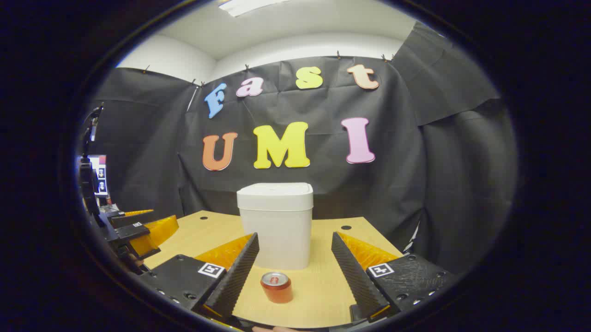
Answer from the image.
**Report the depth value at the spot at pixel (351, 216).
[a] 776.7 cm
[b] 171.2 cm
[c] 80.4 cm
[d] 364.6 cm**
[c]

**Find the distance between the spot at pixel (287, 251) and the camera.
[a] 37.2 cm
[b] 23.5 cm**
[a]

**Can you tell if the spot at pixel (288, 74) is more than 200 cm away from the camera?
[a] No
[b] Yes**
[a]

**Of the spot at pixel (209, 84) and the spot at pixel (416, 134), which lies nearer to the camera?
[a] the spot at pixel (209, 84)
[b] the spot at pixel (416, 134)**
[b]

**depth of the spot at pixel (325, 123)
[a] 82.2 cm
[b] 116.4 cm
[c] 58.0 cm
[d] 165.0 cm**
[a]

